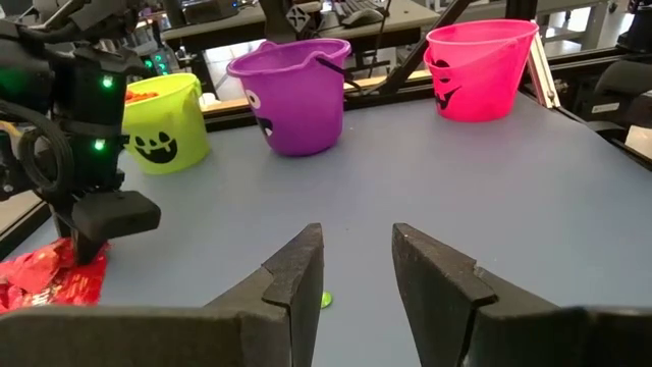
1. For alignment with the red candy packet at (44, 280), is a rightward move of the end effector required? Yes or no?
No.
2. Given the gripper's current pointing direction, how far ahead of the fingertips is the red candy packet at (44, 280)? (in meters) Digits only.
0.164
